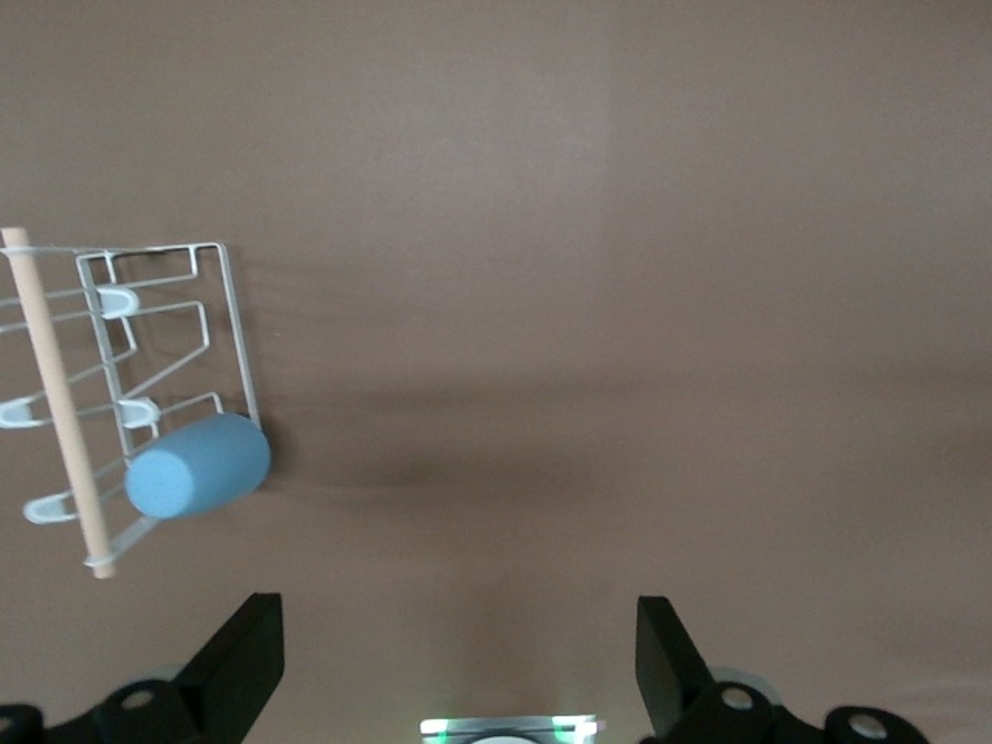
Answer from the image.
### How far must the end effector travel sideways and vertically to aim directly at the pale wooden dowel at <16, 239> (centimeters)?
30.2 centimeters to the left and 13.2 centimeters up, then it's aligned.

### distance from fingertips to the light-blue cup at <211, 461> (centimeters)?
About 39.0 centimeters from the light-blue cup at <211, 461>.

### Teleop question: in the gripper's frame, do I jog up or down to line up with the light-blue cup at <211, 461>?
For pointing at the light-blue cup at <211, 461>, the required vertical shift in the tool frame is down.

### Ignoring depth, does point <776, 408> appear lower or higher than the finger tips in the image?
In the image, point <776, 408> appears higher than the finger tips.

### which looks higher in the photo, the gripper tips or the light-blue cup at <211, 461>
The light-blue cup at <211, 461> is higher in the photo.

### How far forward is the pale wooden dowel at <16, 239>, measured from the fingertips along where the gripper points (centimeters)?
Approx. 23.1 centimeters.

